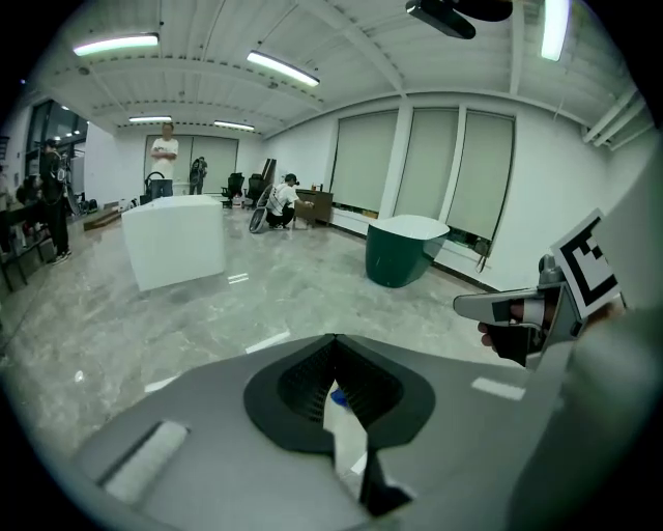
(1) Work out how far the surface at x=460, y=157 is from the camera's viewpoint.
Solution: ~164 centimeters
(2) So how much further back is the surface at x=267, y=149 than the surface at x=386, y=170, then?
Solution: ~246 centimeters
(3) Depth to the surface at x=292, y=157, please.
Solution: ~406 centimeters
(4) How far would I have to move to get from the surface at x=267, y=149 to the surface at x=336, y=205 in a straight line?
Solution: ~421 centimeters
(5) The surface at x=308, y=266 is how far from the camera?
Solution: ~154 centimeters
